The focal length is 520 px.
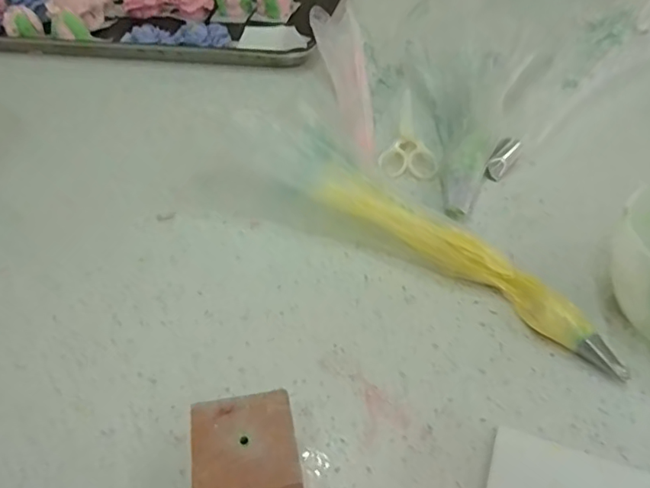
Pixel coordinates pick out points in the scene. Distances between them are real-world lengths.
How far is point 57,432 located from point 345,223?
0.25m

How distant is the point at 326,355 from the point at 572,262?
8.13 inches

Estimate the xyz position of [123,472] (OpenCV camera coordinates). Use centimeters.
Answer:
(-11.3, 12.8, 27.1)

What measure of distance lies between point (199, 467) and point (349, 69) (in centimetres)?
49.3

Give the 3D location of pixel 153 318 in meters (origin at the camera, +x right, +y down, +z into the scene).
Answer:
(-0.123, 0.053, 0.361)

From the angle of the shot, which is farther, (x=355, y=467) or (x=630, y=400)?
(x=630, y=400)

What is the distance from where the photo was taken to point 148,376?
0.32m

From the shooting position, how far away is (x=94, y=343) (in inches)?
13.40

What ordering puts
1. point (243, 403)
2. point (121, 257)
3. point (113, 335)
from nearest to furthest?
point (243, 403) < point (113, 335) < point (121, 257)

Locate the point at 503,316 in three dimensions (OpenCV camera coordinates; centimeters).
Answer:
(12.2, 5.1, 36.0)

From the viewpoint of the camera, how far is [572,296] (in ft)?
1.25

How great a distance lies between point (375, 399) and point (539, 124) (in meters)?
0.34

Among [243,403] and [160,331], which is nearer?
[243,403]

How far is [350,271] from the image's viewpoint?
1.304 ft

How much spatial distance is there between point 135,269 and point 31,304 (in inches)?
3.12

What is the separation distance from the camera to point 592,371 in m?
0.33

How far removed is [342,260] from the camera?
408mm

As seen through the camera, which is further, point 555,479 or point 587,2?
point 587,2

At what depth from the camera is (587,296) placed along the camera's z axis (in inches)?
14.86

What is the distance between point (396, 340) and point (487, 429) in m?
0.08

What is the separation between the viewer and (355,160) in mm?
435

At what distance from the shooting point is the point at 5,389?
31.4cm

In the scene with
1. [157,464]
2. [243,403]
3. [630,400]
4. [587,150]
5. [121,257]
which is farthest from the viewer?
[587,150]
